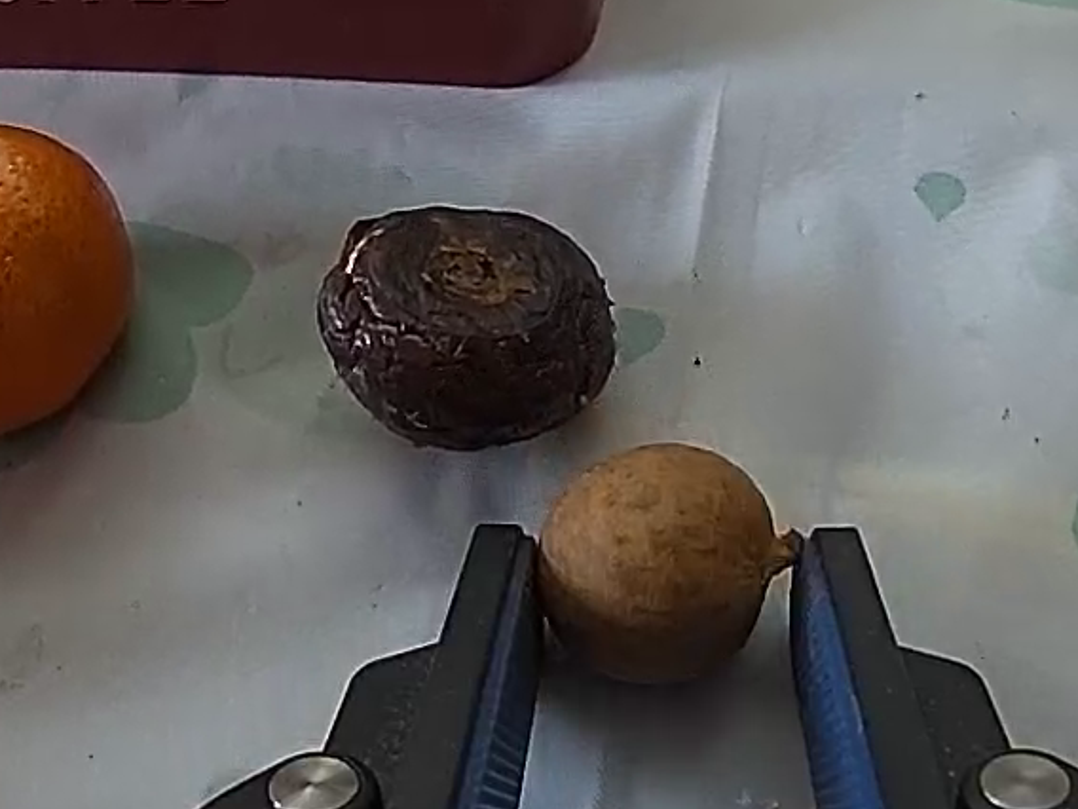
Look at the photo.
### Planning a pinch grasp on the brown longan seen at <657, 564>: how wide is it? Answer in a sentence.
The estimated width of the brown longan seen at <657, 564> is 2.3 cm.

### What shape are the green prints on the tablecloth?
Heart-shaped

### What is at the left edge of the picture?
It is an orange citrus fruit, partly cut off by the edge.

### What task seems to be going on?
Grasping a small item off the table

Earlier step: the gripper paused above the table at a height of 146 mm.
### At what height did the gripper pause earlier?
It paused at a height of 146 mm.

